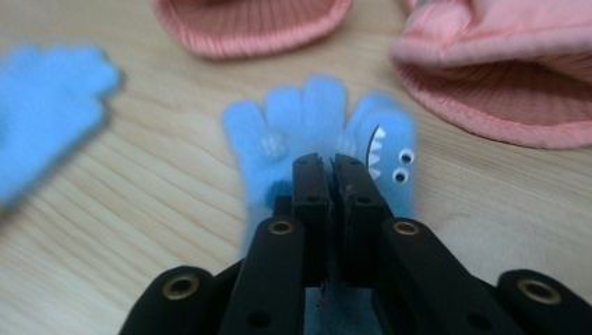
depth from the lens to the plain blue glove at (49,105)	15.1 cm
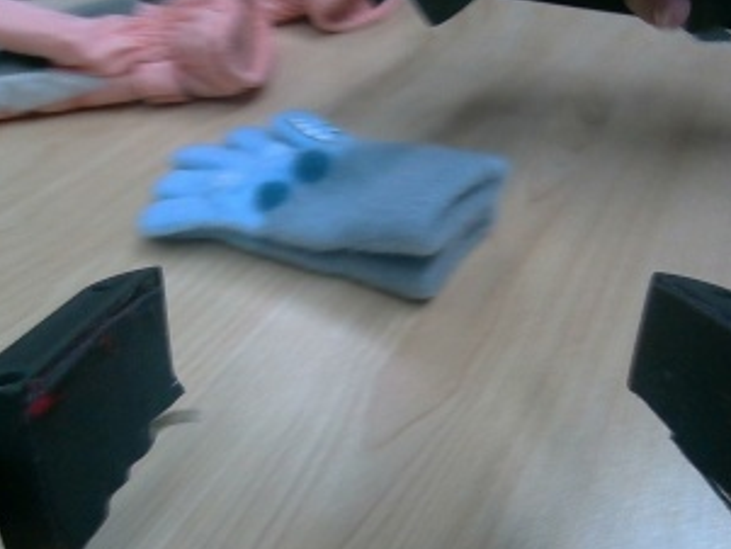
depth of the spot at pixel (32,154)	25.8 cm
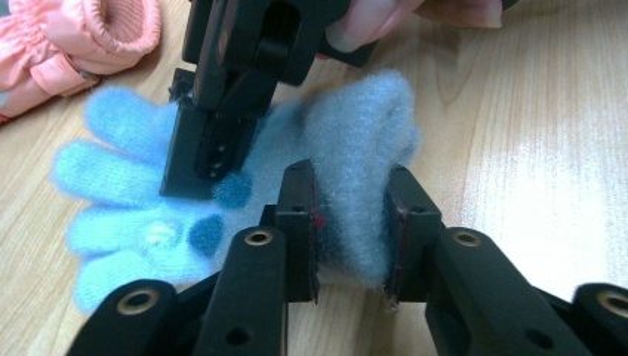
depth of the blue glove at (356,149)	8.6 cm
